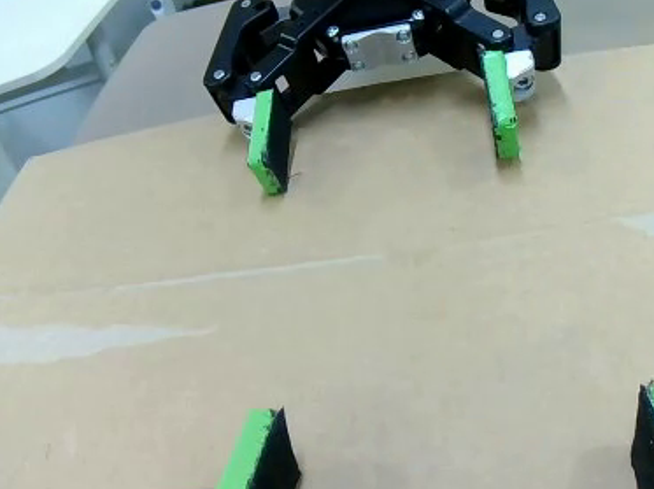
Operator: Would you say the spot at pixel (28,305) or the spot at pixel (327,461) is farther from the camera?
Robot: the spot at pixel (28,305)
Operator: Camera distance of the spot at pixel (547,76)?
Robot: approximately 26.5cm
Operator: how far is it the spot at pixel (355,274) to the spot at pixel (97,347)
Robot: approximately 8.7cm
Operator: Work out how far the spot at pixel (28,305) is from the spot at pixel (327,461).
Robot: approximately 13.8cm
Operator: Next: the spot at pixel (207,253) or the spot at pixel (348,155), which is closer to the camera?
Robot: the spot at pixel (207,253)
